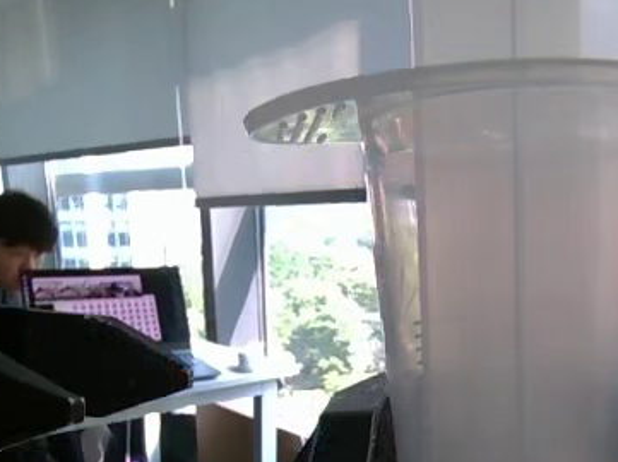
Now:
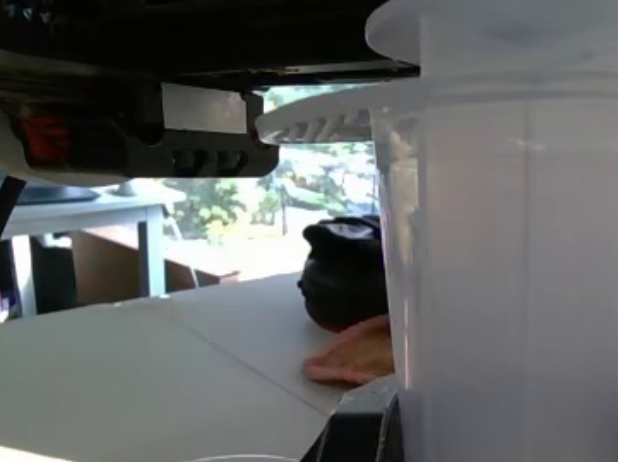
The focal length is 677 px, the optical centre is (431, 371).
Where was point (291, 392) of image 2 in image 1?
out of view
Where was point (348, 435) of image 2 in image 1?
on the gripper
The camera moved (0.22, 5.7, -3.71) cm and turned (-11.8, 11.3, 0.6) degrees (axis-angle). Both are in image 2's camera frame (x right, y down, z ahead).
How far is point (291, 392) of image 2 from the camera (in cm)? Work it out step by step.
Same point in image 1: out of view, so can't triangulate
Depth ≈ 53.6 cm
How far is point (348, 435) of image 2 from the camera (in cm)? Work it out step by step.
Same point in image 1: it moves with the camera, so can't triangulate
Depth ≈ 7.8 cm
